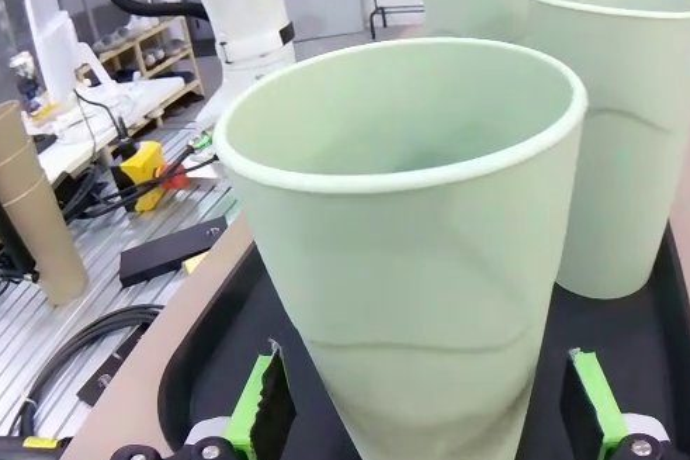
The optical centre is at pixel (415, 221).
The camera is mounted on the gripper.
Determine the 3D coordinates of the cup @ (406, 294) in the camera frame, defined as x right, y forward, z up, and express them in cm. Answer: (-0.2, 9.8, -1.3)
